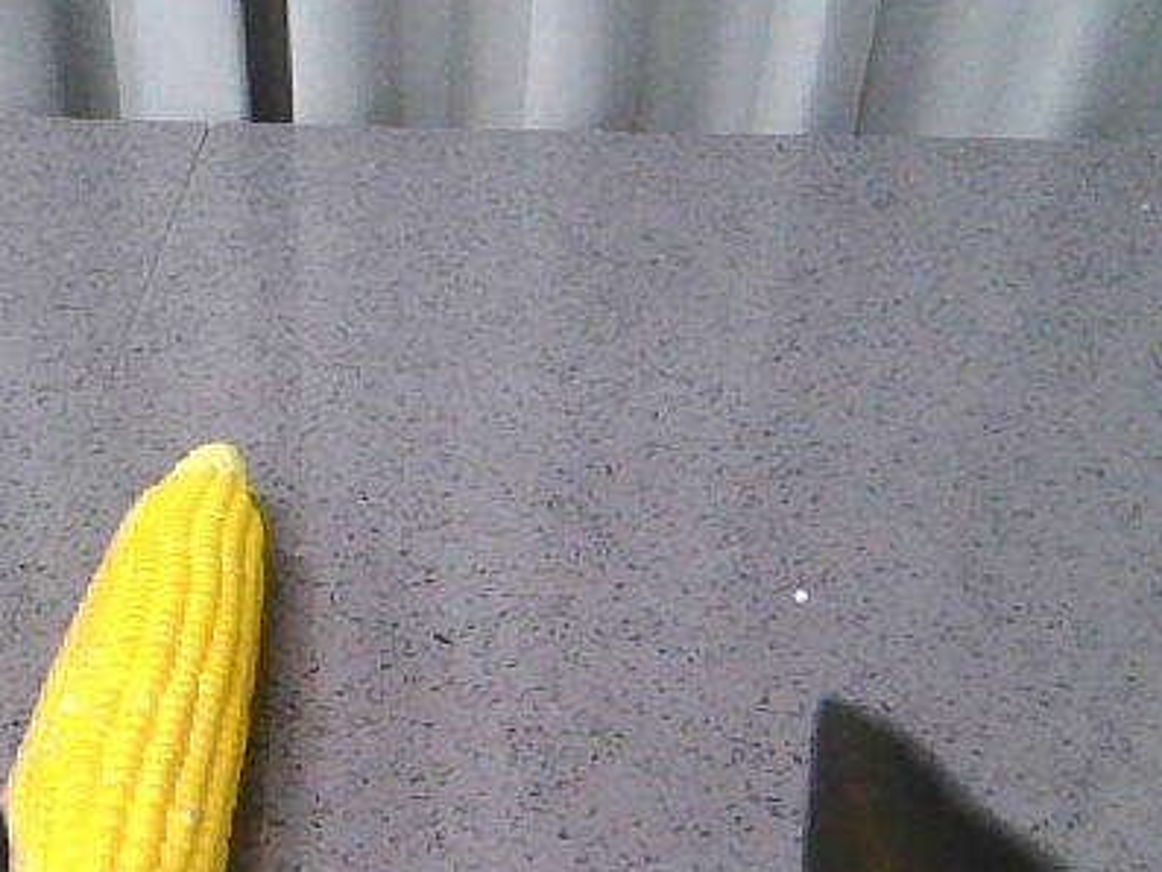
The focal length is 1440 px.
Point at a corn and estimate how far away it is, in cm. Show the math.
Location: (127, 768)
Endpoints: (35, 707), (244, 740)
Size in the image = √((244 − 35)² + (740 − 707)²) = 212 px
True size ≈ 4.8 cm
Distance = focal length × true size ÷ size in the image = 1440 × 4.8 ÷ 212 = 32.6 cm
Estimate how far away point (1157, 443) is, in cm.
48.6
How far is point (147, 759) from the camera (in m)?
0.31
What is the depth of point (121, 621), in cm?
34.6
